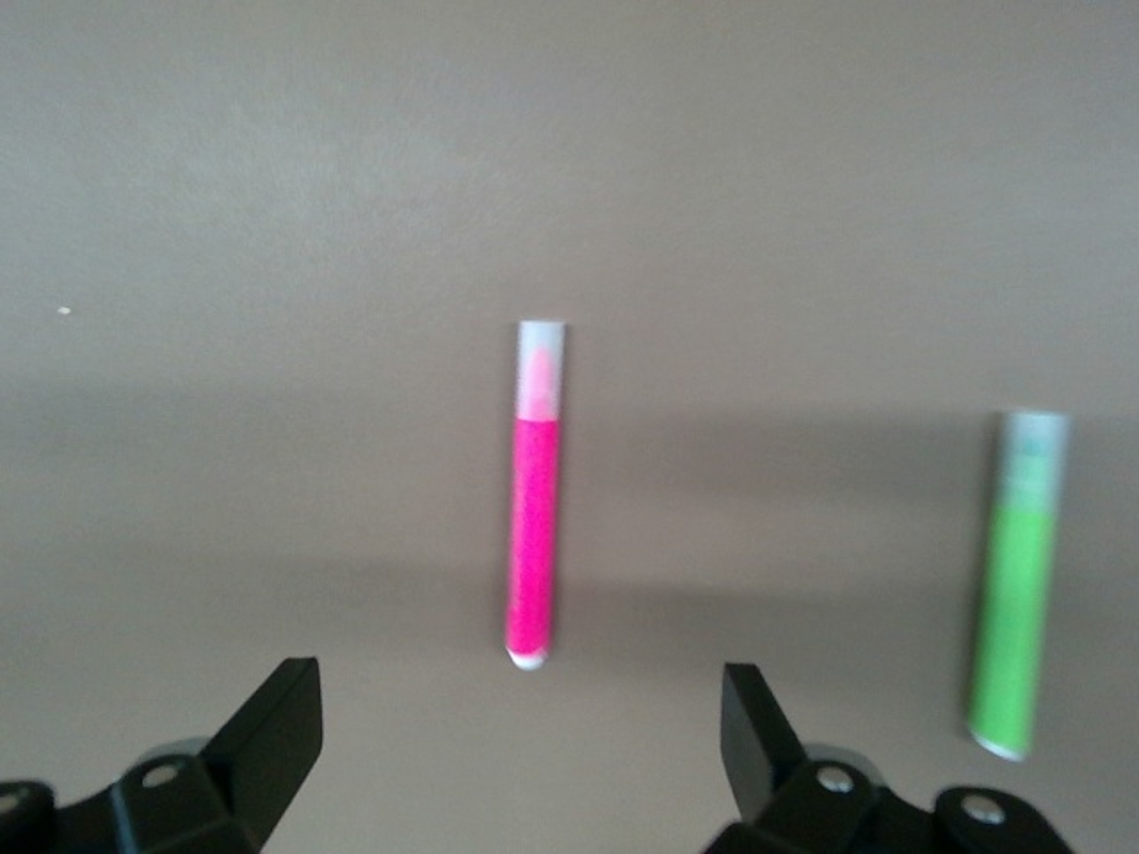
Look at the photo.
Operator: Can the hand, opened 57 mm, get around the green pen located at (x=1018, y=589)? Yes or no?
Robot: yes
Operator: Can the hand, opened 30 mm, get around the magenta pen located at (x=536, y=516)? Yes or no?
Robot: yes
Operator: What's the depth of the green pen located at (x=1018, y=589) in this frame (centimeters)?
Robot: 24.9 cm
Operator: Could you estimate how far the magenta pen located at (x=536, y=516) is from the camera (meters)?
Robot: 0.258 m
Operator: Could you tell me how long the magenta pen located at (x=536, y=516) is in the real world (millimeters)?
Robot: 134 mm
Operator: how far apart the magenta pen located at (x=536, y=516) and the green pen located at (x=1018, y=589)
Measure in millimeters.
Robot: 179 mm
